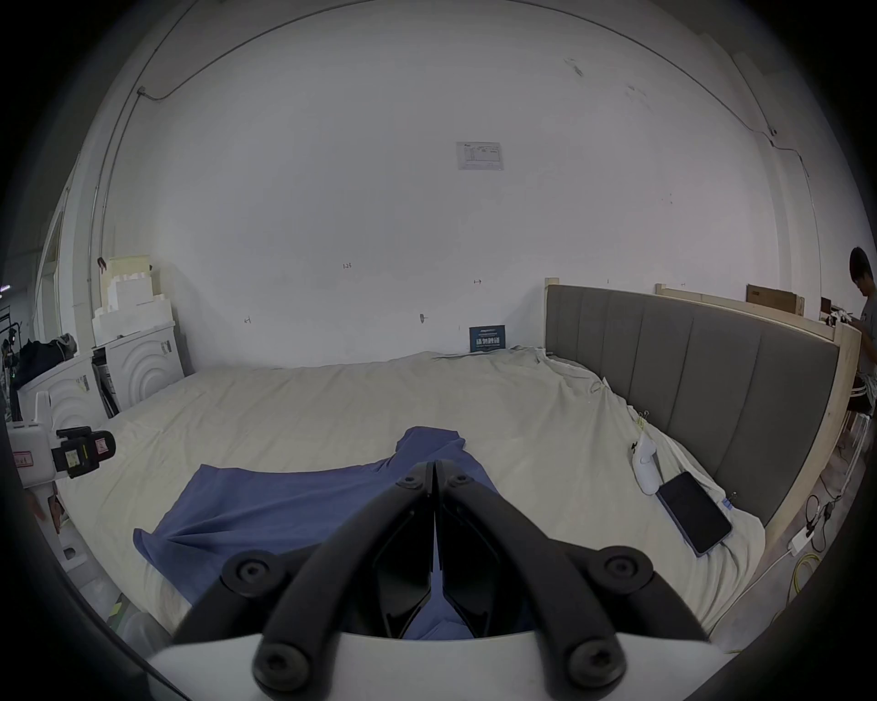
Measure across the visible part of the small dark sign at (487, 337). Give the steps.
Real span ≈ 17.6 cm
Edges: (470, 339), (505, 337)
Apparent span = √((505 - 470)² + (339 - 337)²) = 35 px
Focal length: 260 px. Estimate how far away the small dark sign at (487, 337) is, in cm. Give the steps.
Depth = focal length · real span / apparent span = 260 · 17.6 / 35 = 130.7 cm
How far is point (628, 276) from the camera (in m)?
1.18
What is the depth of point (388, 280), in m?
1.17
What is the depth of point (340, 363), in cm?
125.8
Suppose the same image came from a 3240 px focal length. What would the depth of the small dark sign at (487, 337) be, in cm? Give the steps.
Depth = focal length · real span / apparent span = 3240 · 17.6 / 35 = 1629.3 cm
